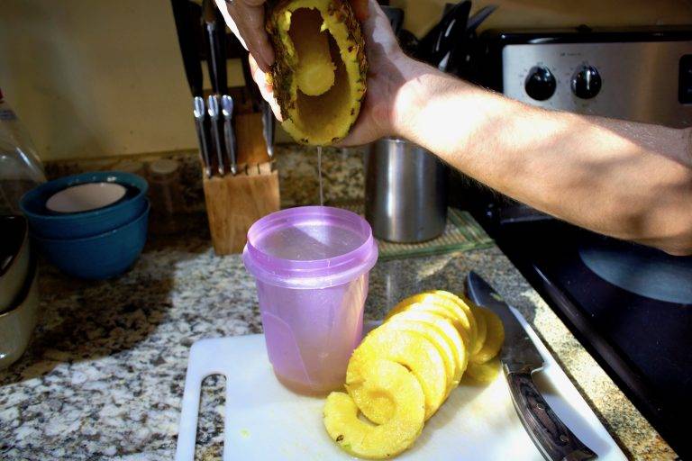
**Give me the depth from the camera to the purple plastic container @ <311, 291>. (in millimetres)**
677 mm

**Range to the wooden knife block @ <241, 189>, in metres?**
0.906 m

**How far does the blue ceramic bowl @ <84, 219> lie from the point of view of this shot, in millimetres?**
822 mm

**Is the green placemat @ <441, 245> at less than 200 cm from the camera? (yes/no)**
yes

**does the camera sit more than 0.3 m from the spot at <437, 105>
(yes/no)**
yes

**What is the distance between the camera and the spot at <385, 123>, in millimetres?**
749 mm

